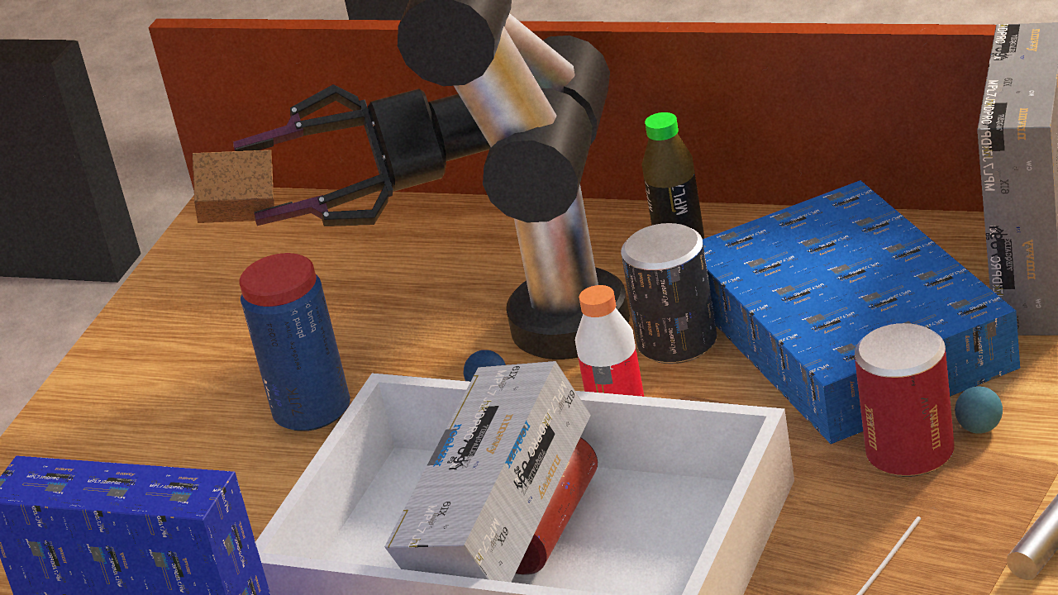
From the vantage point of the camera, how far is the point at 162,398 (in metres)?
2.37

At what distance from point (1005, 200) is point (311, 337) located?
0.62 m

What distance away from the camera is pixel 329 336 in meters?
2.25

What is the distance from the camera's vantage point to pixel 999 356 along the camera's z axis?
2.17 meters

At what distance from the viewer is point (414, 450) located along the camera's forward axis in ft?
7.31

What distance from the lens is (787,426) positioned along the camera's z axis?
2.17m

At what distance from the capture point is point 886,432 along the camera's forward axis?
6.761 feet

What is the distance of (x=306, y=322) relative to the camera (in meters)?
2.22

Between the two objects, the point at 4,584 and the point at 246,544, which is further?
the point at 4,584

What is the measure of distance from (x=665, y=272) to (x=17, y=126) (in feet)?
5.98

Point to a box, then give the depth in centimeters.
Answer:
(491, 473), 197.7 centimeters

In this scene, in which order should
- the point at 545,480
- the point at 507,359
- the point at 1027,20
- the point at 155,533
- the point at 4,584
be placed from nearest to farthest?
the point at 155,533 → the point at 545,480 → the point at 4,584 → the point at 507,359 → the point at 1027,20

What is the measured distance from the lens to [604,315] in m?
2.13

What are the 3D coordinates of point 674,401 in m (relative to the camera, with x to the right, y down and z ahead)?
(0.122, 0.087, 2.100)

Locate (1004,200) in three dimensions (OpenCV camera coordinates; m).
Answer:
(0.409, -0.083, 2.151)

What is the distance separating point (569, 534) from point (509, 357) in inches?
11.22

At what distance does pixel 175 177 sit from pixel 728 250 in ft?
6.64

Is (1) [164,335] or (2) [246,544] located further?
(1) [164,335]
